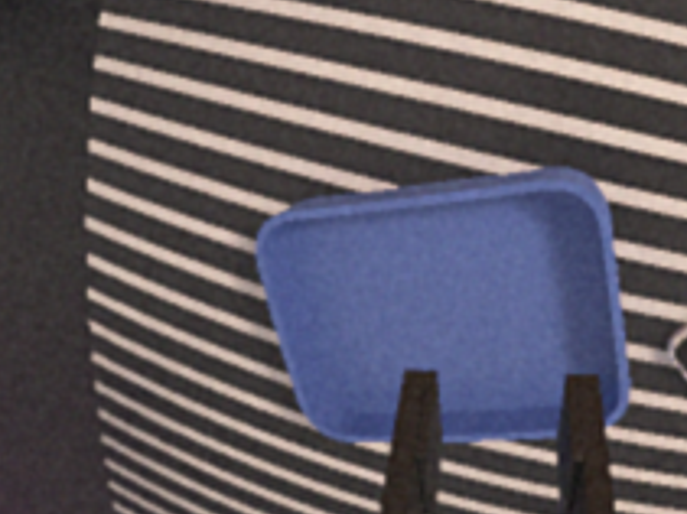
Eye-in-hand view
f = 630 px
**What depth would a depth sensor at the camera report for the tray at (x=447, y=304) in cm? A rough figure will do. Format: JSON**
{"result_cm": 29}

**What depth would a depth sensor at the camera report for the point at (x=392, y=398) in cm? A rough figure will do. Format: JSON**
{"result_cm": 32}

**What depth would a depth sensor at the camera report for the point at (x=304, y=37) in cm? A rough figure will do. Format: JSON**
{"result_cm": 27}

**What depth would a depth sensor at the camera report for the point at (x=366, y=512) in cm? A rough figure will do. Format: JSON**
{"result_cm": 36}

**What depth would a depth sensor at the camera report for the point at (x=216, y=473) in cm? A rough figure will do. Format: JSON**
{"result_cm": 40}

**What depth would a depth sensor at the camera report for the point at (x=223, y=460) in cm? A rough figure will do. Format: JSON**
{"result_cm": 39}

